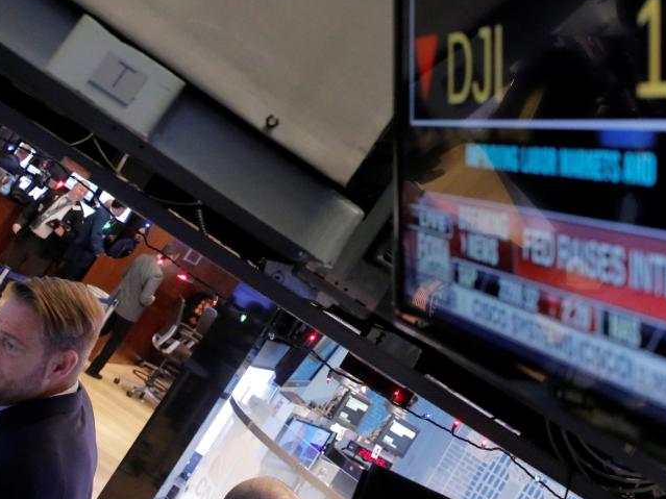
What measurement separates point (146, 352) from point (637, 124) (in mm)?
13014

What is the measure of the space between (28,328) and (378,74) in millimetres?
1487

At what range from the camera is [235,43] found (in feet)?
9.04

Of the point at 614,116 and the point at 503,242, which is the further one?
the point at 503,242

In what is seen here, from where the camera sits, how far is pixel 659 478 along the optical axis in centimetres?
204

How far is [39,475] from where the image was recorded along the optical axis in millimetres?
3203

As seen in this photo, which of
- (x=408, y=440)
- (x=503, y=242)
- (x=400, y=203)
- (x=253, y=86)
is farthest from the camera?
(x=408, y=440)

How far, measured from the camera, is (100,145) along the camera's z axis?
3.22 m

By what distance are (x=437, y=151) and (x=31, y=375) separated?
1.95m

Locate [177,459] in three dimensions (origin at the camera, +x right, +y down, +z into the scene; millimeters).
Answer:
(-1275, 1758, 9657)

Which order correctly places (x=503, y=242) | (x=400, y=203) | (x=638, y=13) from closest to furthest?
1. (x=638, y=13)
2. (x=503, y=242)
3. (x=400, y=203)

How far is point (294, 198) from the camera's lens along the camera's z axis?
2883mm

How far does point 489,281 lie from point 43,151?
1.93m

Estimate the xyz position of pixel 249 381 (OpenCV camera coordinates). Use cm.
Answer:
(-67, 109, 937)

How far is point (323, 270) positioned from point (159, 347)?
1096 centimetres

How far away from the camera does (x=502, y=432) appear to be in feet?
9.93

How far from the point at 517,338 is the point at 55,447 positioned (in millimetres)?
1971

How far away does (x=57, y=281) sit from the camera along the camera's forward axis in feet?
12.5

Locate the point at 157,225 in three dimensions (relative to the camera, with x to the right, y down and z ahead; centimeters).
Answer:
(-50, -7, 327)

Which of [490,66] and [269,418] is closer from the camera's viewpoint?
[490,66]

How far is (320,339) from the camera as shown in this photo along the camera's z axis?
835 cm

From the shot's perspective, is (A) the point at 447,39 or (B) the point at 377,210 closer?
(A) the point at 447,39

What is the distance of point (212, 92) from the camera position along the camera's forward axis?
2768mm
